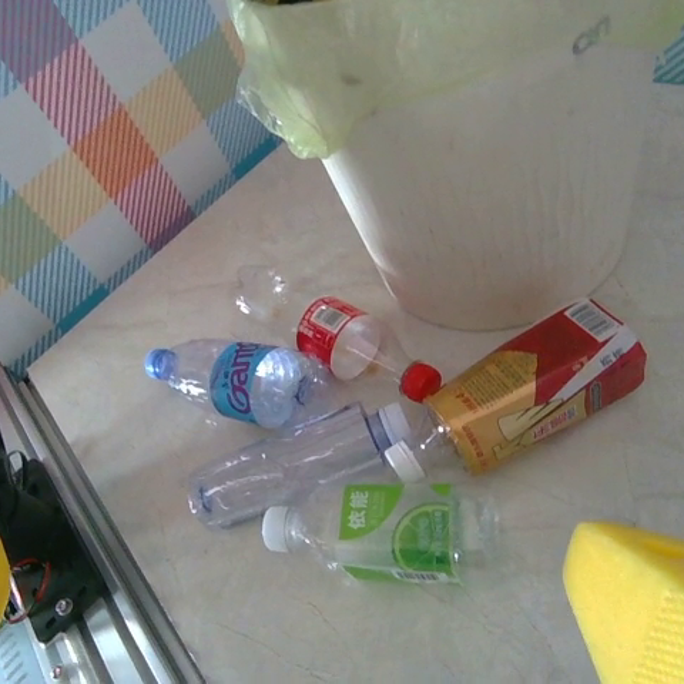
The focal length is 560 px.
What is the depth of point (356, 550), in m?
0.362
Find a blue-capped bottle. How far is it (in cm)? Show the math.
Location: (264, 385)
Edge pixels: (230, 418), (247, 343)
Size in the image = √((247 - 230)² + (418 - 343)²) = 77 px
Real size ≈ 6.7 cm
Distance = focal length · real size / size in the image = 560 · 6.7 / 77 = 48.7 cm
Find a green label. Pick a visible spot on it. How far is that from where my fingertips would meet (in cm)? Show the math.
Where the fingertips would meet: at (284, 555), depth ≈ 9.3 cm
Green label: at (369, 505), depth ≈ 37.4 cm
Forward = object depth - fingertip depth = 37.4 - 9.3 = 28.1 cm
Right of the fingertips ≈ 6.2 cm
Down from the fingertips ≈ 7.3 cm
Straight-line distance = √(forward² + right² + down²) = √(28.1² + 6.2² + 7.3²) = 29.7 cm
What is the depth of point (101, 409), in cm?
62.9
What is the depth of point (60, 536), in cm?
52.1
